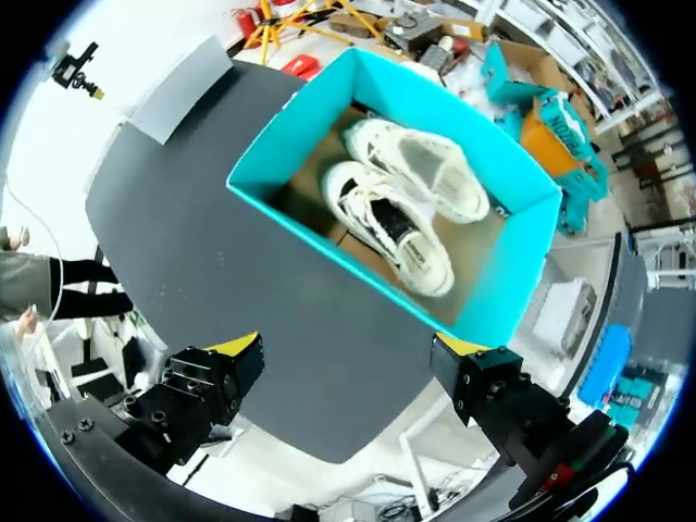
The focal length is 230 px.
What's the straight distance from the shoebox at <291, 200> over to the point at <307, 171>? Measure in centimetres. about 6.0 centimetres
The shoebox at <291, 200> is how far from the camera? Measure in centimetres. about 38.0 centimetres
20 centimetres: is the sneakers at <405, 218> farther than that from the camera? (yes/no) yes
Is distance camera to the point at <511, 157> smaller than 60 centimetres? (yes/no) yes
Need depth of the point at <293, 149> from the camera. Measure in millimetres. about 319 millimetres
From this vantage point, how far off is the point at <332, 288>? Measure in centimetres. about 38.2 centimetres
